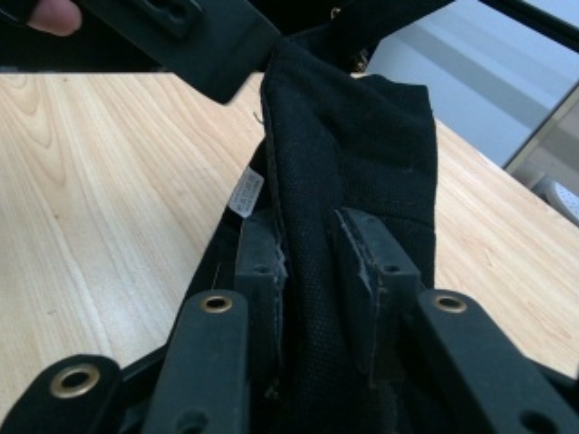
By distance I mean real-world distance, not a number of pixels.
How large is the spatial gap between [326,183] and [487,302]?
0.771 ft

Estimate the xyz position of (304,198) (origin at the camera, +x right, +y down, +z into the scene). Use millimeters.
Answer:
(4, -5, 103)

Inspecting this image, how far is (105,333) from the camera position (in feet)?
0.604

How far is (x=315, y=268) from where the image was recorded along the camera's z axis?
95 millimetres

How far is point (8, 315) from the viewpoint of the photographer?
174 mm

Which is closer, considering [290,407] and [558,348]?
[290,407]

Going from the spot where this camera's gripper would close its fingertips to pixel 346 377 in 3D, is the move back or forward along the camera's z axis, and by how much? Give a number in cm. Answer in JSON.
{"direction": "back", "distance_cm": 2.3}

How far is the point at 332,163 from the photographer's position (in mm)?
130

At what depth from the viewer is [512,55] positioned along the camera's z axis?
47.97 inches

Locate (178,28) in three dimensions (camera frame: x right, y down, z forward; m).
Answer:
(-0.024, -0.041, 0.084)

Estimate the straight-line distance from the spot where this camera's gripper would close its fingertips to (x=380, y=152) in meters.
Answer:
0.053

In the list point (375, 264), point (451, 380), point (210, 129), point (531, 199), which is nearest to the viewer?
point (451, 380)

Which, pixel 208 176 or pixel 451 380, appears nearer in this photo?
pixel 451 380

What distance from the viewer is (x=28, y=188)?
0.228 m

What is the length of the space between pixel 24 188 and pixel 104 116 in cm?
9.6

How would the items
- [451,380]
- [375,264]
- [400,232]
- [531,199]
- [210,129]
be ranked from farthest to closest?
[531,199]
[210,129]
[400,232]
[375,264]
[451,380]

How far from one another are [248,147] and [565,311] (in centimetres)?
29.1

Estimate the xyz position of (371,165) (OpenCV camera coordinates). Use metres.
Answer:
(0.030, -0.019, 0.143)

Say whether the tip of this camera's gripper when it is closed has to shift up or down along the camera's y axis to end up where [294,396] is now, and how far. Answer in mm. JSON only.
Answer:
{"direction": "down", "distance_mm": 31}

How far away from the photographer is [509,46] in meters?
1.219

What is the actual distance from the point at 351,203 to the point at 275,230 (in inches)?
1.59

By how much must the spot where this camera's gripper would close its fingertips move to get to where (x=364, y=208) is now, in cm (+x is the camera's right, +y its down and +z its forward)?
(2.1, -1.1, 2.4)

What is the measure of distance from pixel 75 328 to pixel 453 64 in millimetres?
1454

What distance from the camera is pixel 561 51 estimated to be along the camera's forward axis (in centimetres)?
113.8

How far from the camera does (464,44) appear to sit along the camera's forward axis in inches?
51.40

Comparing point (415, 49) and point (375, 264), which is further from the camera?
point (415, 49)

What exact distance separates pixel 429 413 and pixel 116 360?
0.517 ft
